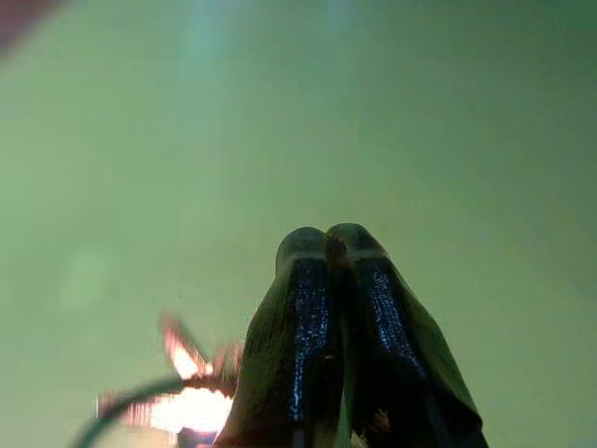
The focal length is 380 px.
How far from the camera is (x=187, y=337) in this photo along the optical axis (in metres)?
0.123

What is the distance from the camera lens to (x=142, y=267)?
5.52 inches

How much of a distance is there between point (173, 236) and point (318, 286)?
10.2 cm

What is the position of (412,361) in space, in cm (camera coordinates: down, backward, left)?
(2.3, -6.1, -1.9)

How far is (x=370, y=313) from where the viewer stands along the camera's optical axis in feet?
0.201

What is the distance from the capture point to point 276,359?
0.062 meters

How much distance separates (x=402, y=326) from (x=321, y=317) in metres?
0.013

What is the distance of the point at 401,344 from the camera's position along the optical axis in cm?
6.0

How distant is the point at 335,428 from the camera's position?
59 mm

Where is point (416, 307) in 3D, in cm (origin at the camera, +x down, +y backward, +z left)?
(1.4, -6.0, -1.9)

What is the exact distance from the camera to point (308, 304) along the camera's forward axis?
0.199 feet

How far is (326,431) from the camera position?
6.3 centimetres

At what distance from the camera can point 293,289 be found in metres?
0.061

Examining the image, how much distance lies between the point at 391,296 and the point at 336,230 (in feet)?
0.101

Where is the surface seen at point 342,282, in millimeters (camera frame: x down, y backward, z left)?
(11, -68, -8)
